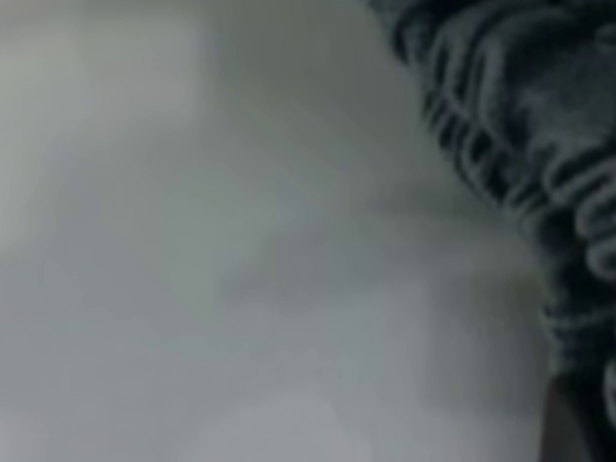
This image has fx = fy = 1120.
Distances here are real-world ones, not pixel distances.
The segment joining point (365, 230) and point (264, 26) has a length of 1 inch.
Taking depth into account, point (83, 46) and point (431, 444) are 3 inches apart.
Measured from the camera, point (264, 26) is 5 inches away.
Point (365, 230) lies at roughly 5 inches from the camera.
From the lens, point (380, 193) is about 5 inches away.
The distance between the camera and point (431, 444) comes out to 6 inches.
